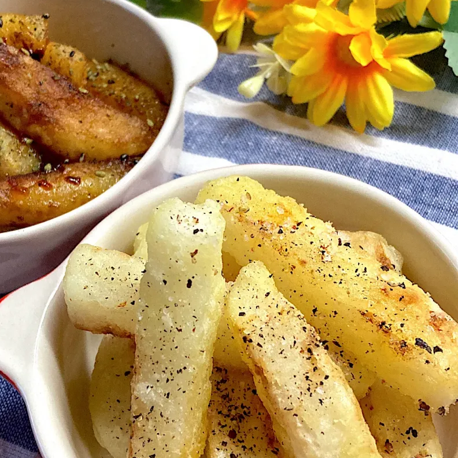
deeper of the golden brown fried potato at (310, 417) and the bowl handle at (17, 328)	The bowl handle
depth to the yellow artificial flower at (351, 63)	37.1 centimeters
